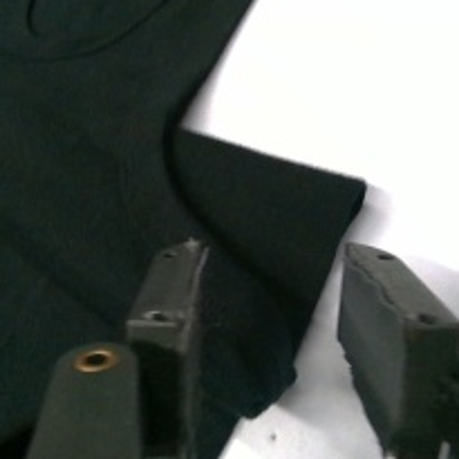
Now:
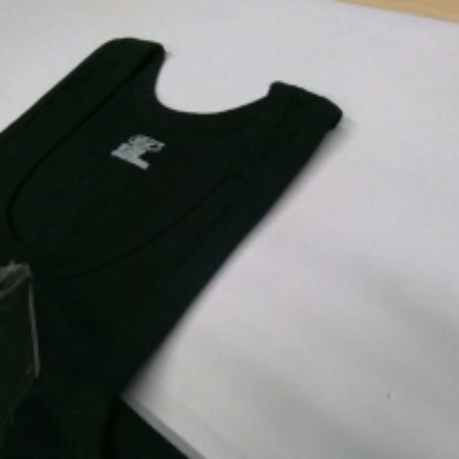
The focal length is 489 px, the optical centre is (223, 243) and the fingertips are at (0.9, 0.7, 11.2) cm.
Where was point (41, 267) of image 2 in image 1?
[71, 50]
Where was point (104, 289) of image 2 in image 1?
[138, 45]
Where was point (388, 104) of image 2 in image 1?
out of view
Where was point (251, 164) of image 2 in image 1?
out of view
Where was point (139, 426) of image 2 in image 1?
[194, 142]
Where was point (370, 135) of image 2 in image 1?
out of view
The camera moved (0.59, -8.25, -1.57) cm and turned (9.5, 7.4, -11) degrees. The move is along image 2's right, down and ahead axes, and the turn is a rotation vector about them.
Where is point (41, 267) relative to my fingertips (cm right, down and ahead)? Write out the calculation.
In image 1: (71, 50)
Lens distortion: small
Corrected for the turn = (71, 50) rotated by (-9.5, -7.4, 11) degrees = (42, 102)
Shift in y = 102 - 267 = -165 px
Pixels from centre = 102 - 243 = -141 px
Depth = (focal length * move down - pixels from centre * move ahead) / shift = (489 * (-8.25) - (-141) * (-1.57)) / (-165) = (-4034.25 - 221.37) / (-165) = -4255.62 / (-165) = 25.8 cm
Right of the camera = (x - centre x) * depth / focal length = (41 - 223) * 25.8 / 489 = -9.6 cm
Down from the camera = (y - centre y) * depth / focal length = (267 - 243) * 25.8 / 489 = 1.3 cm
From the fingertips = (right, down, depth) - fingertips = (-9.6, 1.3, 25.8) - (0.9, 0.7, 11.2) = (-10.5, 0.6, 14.6) cm
Is that point where the fingertips would close? no
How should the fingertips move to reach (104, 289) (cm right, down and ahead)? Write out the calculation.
In image 1: (138, 45)
Lens distortion: small
Corrected for the turn = (138, 45) rotated by (-9.5, -7.4, 11) degrees = (109, 112)
Shift in y = 112 - 289 = -177 px
Pixels from centre = 112 - 243 = -131 px
Depth = (focal length * move down - pixels from centre * move ahead) / shift = (489 * (-8.25) - (-131) * (-1.57)) / (-177) = (-4034.25 - 205.67) / (-177) = -4239.92 / (-177) = 24.0 cm
Right of the camera = (x - centre x) * depth / focal length = (104 - 223) * 24.0 / 489 = -5.8 cm
Down from the camera = (y - centre y) * depth / focal length = (289 - 243) * 24.0 / 489 = 2.3 cm
From the fingertips = (right, down, depth) - fingertips = (-5.8, 2.3, 24.0) - (0.9, 0.7, 11.2) = (-6.7, 1.6, 12.8) cm
Is that point where the fingertips would close? no
